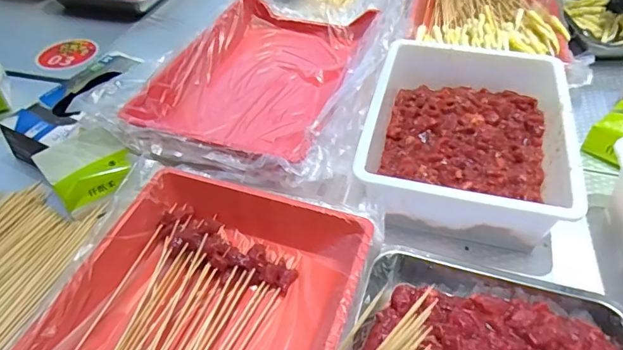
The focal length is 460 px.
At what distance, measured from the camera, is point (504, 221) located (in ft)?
1.688

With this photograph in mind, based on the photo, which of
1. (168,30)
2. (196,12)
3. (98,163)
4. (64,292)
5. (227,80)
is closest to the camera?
(64,292)

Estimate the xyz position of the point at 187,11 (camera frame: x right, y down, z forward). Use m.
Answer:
(-0.299, -0.392, 1.120)

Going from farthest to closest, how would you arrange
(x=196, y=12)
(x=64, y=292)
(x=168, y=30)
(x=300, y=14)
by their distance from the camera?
(x=196, y=12) → (x=168, y=30) → (x=300, y=14) → (x=64, y=292)

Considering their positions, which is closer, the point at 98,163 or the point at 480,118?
the point at 98,163

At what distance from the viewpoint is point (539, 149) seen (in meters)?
0.608

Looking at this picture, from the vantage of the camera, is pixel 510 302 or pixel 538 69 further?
pixel 538 69

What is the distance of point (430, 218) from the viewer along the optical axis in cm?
53.6

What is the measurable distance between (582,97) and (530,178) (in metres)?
0.276

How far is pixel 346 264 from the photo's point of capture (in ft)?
1.545

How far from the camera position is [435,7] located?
88.4cm

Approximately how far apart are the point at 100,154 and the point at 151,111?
89 millimetres

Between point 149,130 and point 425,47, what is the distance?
0.416 m

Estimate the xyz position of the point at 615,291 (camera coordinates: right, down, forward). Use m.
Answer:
(0.333, 0.128, 0.508)

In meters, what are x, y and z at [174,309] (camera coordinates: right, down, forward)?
(-0.135, 0.132, 0.452)

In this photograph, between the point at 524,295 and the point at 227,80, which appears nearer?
the point at 524,295

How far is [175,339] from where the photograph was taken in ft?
1.422

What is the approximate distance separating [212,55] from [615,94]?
2.155 ft

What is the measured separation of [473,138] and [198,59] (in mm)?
427

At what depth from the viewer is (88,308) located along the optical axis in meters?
0.436

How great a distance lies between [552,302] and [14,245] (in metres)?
0.600

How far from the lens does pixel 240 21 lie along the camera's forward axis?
2.682 ft

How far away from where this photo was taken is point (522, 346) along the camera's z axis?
425 mm
